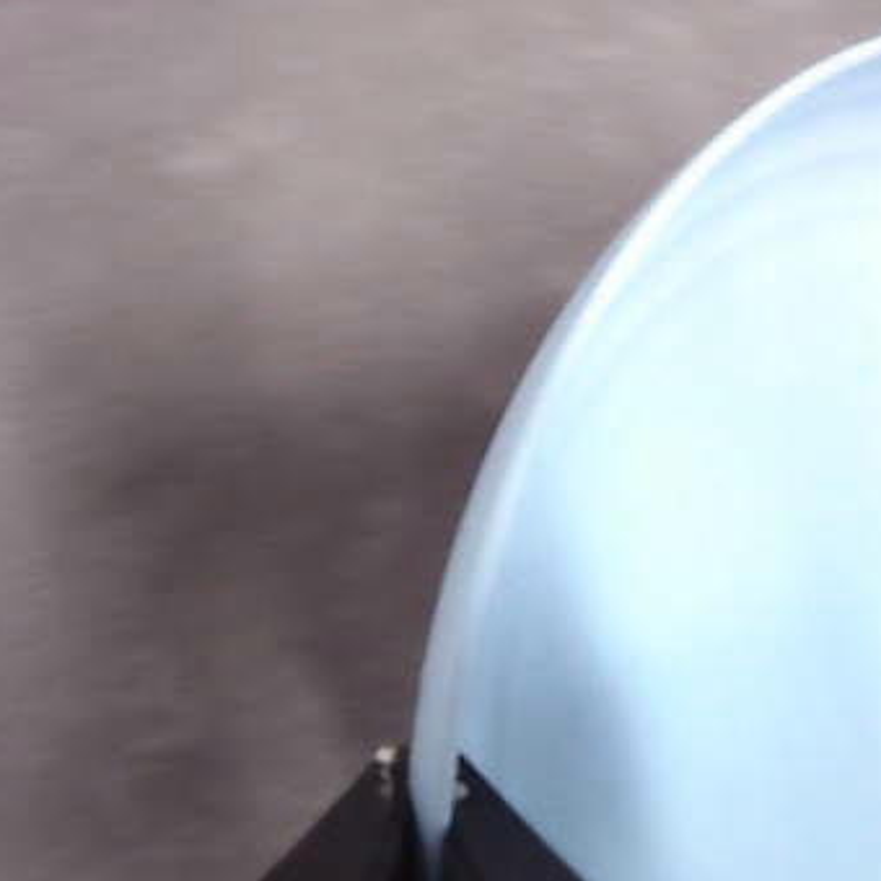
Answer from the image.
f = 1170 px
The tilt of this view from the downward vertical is 27°.
